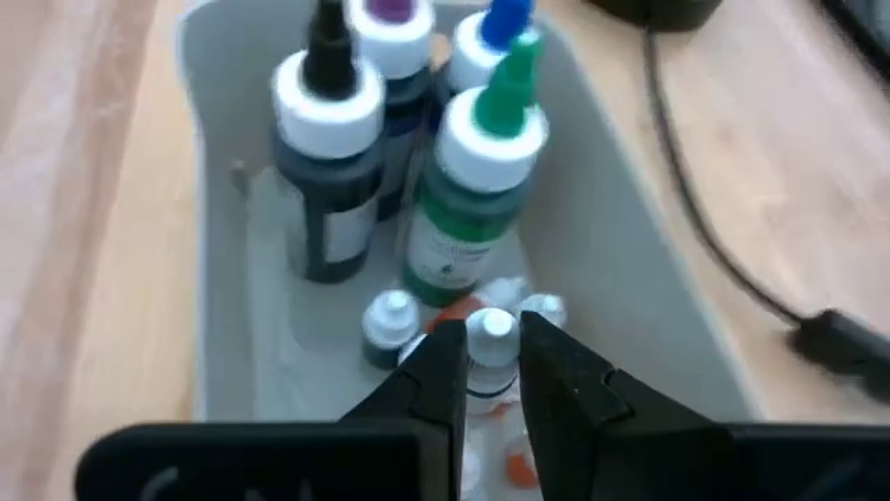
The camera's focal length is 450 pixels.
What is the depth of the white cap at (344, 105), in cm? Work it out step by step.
True size ≈ 2.7 cm
Endpoints: (274, 102), (383, 108)
Size in pixels = sqrt((383 - 274)^2 + (108 - 102)^2) = 109 px
Depth = focal length * true size / size in pixels = 450 * 2.7 / 109 = 11.1 cm
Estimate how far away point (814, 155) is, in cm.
31.0
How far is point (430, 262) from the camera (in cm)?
16.2
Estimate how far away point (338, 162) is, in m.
0.127
